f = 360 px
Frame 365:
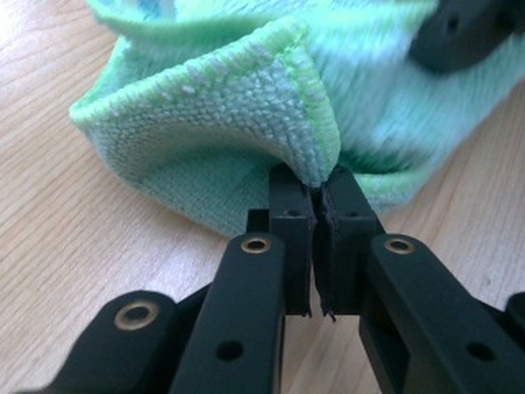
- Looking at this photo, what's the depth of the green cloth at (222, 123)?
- Approximately 0.073 m
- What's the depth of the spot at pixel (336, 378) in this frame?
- Approximately 0.104 m
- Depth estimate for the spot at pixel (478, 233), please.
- Approximately 0.124 m
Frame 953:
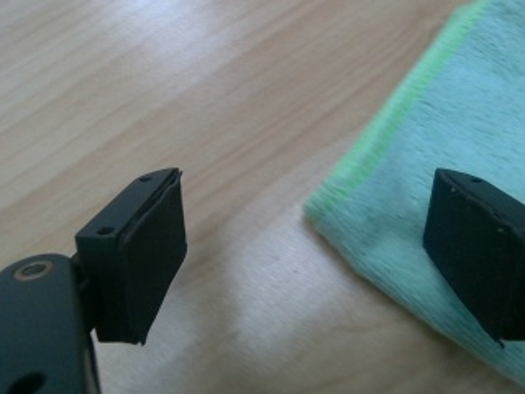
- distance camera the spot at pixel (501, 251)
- Approximately 0.068 m
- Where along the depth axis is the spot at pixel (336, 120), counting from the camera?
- Approximately 0.128 m
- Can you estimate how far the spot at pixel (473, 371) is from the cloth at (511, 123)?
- Approximately 0.083 m
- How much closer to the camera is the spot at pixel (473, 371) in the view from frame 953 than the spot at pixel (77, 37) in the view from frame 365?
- 0.059 m
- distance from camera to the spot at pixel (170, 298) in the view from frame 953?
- Approximately 0.110 m
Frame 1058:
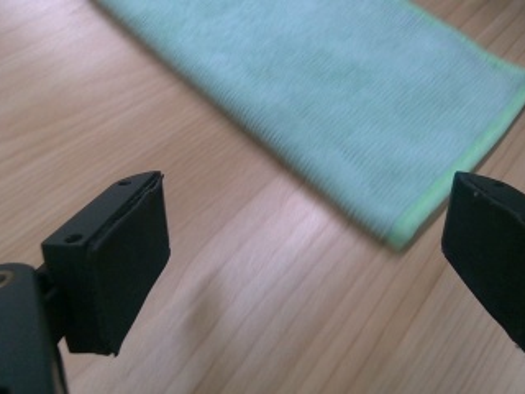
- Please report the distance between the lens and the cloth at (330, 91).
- Approximately 0.174 m
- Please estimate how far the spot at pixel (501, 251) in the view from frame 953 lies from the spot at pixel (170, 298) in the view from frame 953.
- Approximately 0.088 m
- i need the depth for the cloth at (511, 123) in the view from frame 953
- Approximately 0.119 m
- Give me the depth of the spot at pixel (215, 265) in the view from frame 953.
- Approximately 0.112 m
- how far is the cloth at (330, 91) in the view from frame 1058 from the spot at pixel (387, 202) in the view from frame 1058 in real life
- Approximately 0.064 m
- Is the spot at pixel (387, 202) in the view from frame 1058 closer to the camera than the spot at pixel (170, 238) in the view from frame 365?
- No
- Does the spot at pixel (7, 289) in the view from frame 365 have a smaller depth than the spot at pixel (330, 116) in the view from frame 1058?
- Yes
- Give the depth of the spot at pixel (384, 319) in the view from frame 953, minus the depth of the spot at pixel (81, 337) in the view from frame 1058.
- 0.028 m
